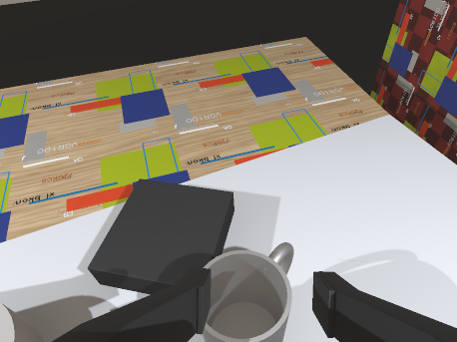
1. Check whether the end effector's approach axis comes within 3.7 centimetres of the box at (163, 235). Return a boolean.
False
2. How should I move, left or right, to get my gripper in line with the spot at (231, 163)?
left
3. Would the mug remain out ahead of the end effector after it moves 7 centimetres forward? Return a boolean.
True
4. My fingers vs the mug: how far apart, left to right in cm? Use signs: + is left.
0.5
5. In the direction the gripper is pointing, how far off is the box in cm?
14.1
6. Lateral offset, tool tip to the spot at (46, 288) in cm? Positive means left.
20.1
